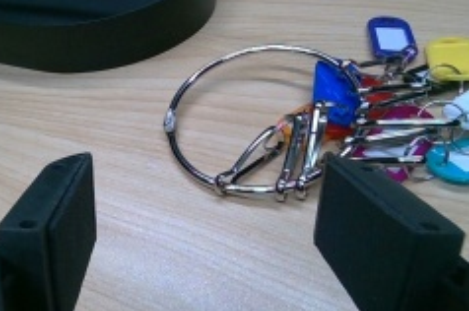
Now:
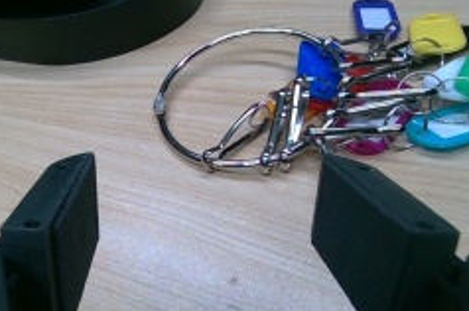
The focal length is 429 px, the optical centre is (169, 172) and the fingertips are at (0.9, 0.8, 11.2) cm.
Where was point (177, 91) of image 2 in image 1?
[188, 107]
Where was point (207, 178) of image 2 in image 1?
[219, 202]
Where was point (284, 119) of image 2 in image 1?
[301, 144]
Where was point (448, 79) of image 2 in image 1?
out of view
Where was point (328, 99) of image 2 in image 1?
[346, 125]
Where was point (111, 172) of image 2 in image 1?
[118, 191]
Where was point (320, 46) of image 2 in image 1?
[337, 67]
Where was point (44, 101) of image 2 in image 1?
[49, 111]
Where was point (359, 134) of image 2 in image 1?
[378, 164]
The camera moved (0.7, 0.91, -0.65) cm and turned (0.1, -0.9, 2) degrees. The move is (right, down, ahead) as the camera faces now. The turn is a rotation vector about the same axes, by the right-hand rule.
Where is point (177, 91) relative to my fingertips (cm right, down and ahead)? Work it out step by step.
In image 1: (188, 107)
Lens distortion: small
Corrected for the turn = (188, 107) rotated by (-0.1, 0.9, -2) degrees = (192, 107)
Parallax in y = 107 - 91 = 16 px
Pixels from centre = 107 - 172 = -65 px
Depth = (focal length * move down - pixels from centre * move ahead) / parallax = (429 * 0.91 - (-65) * (-0.65)) / 16 = (390.39 - 42.25) / 16 = 348.14 / 16 = 21.8 cm
Right of the camera = (x - centre x) * depth / focal length = (177 - 169) * 21.8 / 429 = 0.4 cm
Down from the camera = (y - centre y) * depth / focal length = (91 - 172) * 21.8 / 429 = -4.1 cm
From the fingertips = (right, down, depth) - fingertips = (0.4, -4.1, 21.8) - (0.9, 0.8, 11.2) = (-0.5, -4.9, 10.6) cm
Between the fingers? no
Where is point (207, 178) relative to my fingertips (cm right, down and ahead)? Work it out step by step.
In image 1: (219, 202)
Lens distortion: small
Corrected for the turn = (219, 202) rotated by (-0.1, 0.9, -2) degrees = (227, 201)
Parallax in y = 201 - 178 = 23 px
Pixels from centre = 201 - 172 = 29 px
Depth = (focal length * move down - pixels from centre * move ahead) / parallax = (429 * 0.91 - 29 * (-0.65)) / 23 = (390.39 - (-18.85)) / 23 = 409.24 / 23 = 17.8 cm
Right of the camera = (x - centre x) * depth / focal length = (207 - 169) * 17.8 / 429 = 1.6 cm
Down from the camera = (y - centre y) * depth / focal length = (178 - 172) * 17.8 / 429 = 0.2 cm
From the fingertips = (right, down, depth) - fingertips = (1.6, 0.2, 17.8) - (0.9, 0.8, 11.2) = (0.7, -0.6, 6.6) cm
Between the fingers? no
